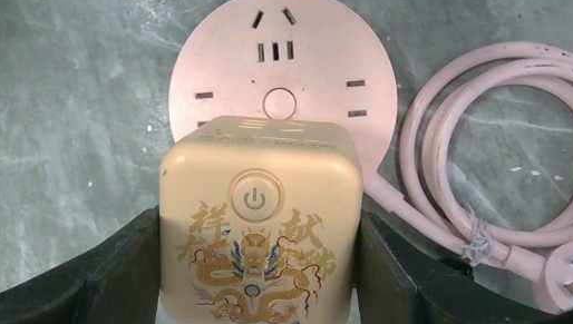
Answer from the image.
Operator: Report the depth value at pixel <261, 144>.
Options: 7.4 cm | 4.1 cm | 13.3 cm | 2.3 cm
Robot: 13.3 cm
Operator: Pixel <493, 41> — depth?
Options: 95.9 cm | 46.5 cm | 22.5 cm
Robot: 22.5 cm
Operator: Looking at this photo, is pixel <522, 45> or pixel <408, 282> farther from where the picture was taken?
Options: pixel <408, 282> | pixel <522, 45>
Robot: pixel <522, 45>
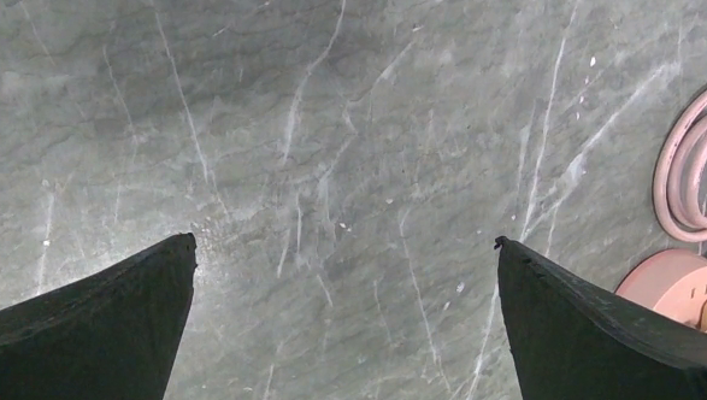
Operator: Report the depth value at pixel <56, 70>.
Options: 28.7 cm | 19.6 cm
Robot: 19.6 cm
Operator: Pixel <452, 377> — depth?
Options: 31.3 cm | 19.3 cm
Robot: 31.3 cm
Operator: Looking at this photo, is pixel <231, 54> or pixel <665, 51> farther from where the picture was taken?
Options: pixel <665, 51> | pixel <231, 54>
Robot: pixel <665, 51>
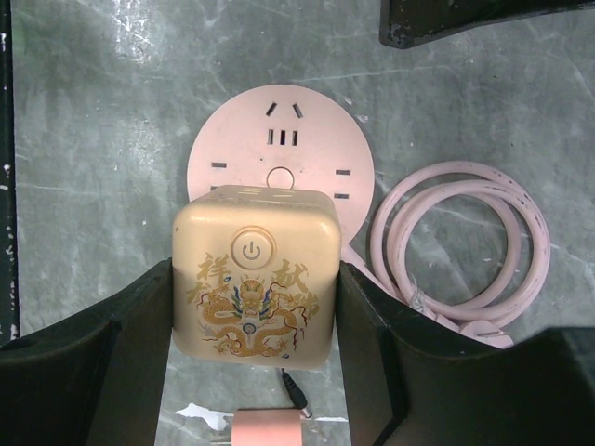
Operator: Report the depth value at pixel <576, 289>.
Options: 26.1 cm | 122.4 cm | 265.1 cm | 56.5 cm
Robot: 26.1 cm
Operator: Pixel <401, 369> — depth?
Options: 7.0 cm | 11.9 cm | 4.1 cm
Robot: 7.0 cm
Operator: Looking at this photo, is pixel <97, 414> or pixel <499, 111> farther from where the picture was taken?
Options: pixel <97, 414> | pixel <499, 111>
Robot: pixel <499, 111>
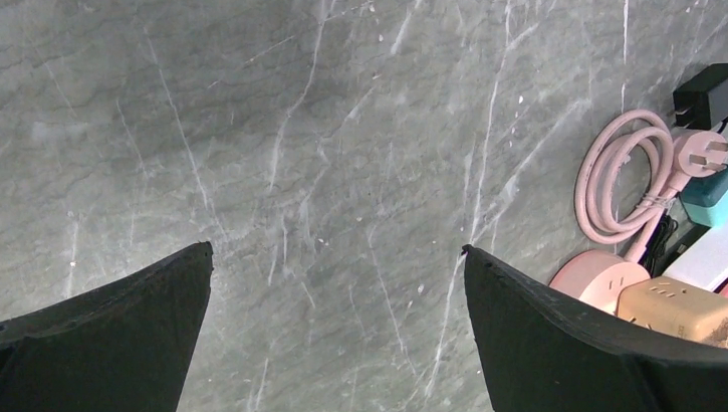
Operator: Report the depth value at pixel <408, 410>.
Options: 32.5 cm | 61.6 cm
Robot: 32.5 cm
Operator: Pixel <389, 127> — depth?
Options: 45.2 cm | 25.8 cm
Robot: 25.8 cm
Operator: Looking at this photo, is pixel <471, 334> or pixel <462, 167> farther from where the picture was taken?
Options: pixel <471, 334> | pixel <462, 167>
Robot: pixel <471, 334>
